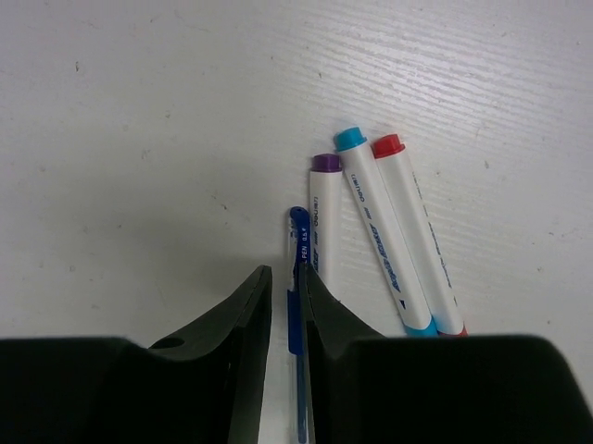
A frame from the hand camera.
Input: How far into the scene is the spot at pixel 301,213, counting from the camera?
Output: Depth: 15.4 cm.
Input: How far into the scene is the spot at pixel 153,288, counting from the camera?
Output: Depth: 16.2 cm.
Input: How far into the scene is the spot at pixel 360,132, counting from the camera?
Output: Depth: 15.0 cm.
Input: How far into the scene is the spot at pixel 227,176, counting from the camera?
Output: Depth: 15.3 cm.
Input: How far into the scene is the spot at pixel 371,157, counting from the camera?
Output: Depth: 14.5 cm.
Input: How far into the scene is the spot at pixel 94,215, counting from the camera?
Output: Depth: 15.5 cm.
